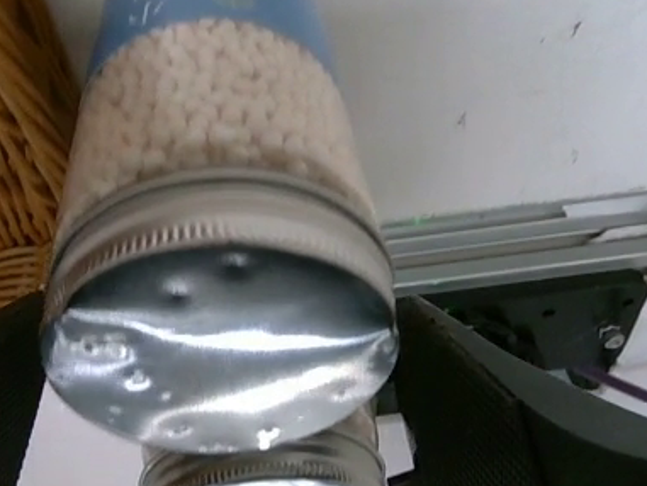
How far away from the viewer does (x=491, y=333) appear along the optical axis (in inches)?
13.08

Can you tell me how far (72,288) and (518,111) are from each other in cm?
21.4

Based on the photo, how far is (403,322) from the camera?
142 millimetres

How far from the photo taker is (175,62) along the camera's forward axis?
116mm

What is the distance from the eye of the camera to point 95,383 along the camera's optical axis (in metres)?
0.099

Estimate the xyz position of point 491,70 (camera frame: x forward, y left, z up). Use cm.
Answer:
(25.0, -6.1, 6.3)

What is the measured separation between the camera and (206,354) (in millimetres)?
98

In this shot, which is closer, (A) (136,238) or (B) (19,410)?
(A) (136,238)

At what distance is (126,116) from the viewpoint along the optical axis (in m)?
0.109

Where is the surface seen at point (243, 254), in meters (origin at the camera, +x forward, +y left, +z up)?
(0.089, 0.011, -0.001)

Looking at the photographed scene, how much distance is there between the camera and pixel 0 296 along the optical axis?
0.244 meters

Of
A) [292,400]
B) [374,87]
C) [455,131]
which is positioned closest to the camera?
[292,400]

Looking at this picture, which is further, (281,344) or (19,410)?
(19,410)

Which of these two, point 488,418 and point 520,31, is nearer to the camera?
point 488,418

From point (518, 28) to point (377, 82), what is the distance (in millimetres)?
52

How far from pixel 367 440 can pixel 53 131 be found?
0.366ft

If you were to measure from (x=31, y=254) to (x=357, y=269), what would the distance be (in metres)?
0.202

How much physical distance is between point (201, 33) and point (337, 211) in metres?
0.047

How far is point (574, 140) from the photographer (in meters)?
0.280

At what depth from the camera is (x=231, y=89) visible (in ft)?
0.362

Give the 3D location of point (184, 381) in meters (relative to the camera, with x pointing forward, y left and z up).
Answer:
(0.101, 0.022, -0.021)

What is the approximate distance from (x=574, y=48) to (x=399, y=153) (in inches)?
2.87

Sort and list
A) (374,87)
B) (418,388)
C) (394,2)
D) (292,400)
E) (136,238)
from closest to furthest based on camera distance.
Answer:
(136,238), (292,400), (418,388), (394,2), (374,87)
